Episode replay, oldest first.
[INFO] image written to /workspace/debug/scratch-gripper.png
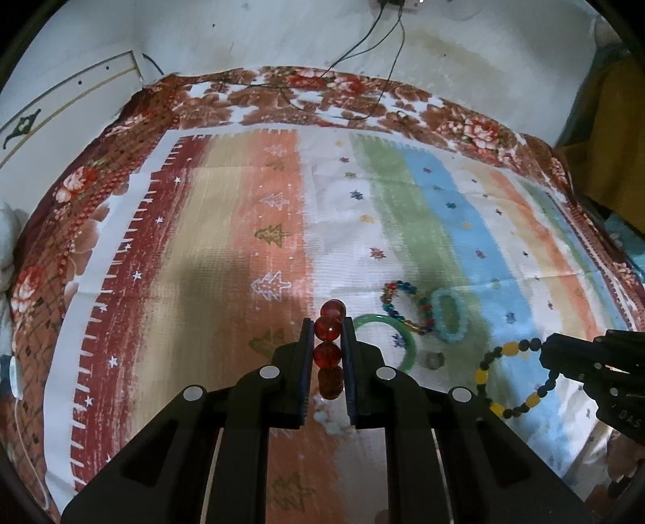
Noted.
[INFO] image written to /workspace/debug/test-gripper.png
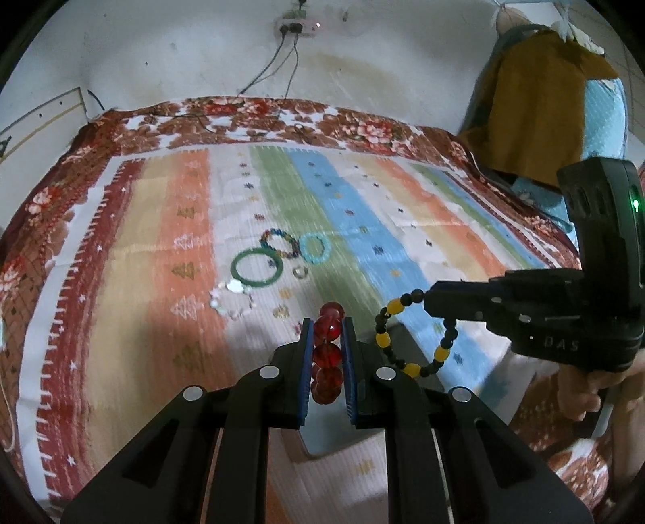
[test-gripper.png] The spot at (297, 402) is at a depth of 7.0 centimetres.
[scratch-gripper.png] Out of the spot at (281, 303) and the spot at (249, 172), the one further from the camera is the spot at (249, 172).
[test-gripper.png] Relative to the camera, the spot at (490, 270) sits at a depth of 50.3 centimetres.
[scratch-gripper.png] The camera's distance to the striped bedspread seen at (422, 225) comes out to 36.4 centimetres.
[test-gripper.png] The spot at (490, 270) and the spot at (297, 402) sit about 59.3 centimetres from each other.
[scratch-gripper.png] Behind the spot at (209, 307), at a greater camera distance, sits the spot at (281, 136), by 23.6 centimetres.
